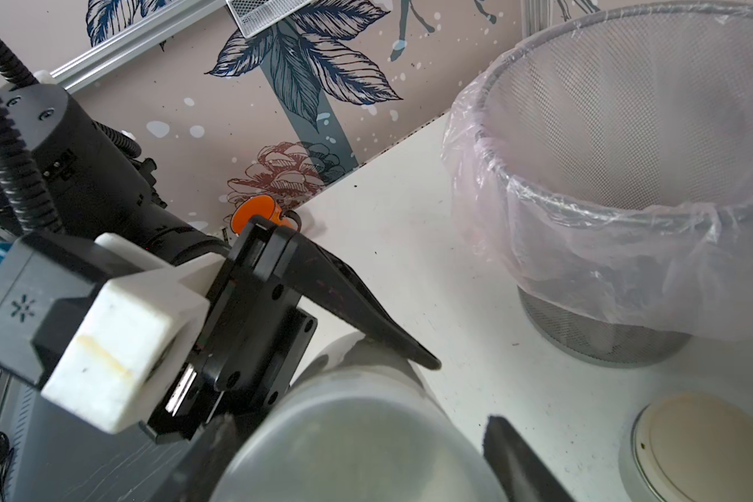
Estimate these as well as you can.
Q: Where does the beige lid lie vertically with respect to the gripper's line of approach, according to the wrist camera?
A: Down: 6.8 in
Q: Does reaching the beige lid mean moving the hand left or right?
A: Right
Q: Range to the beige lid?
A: 10.4 in
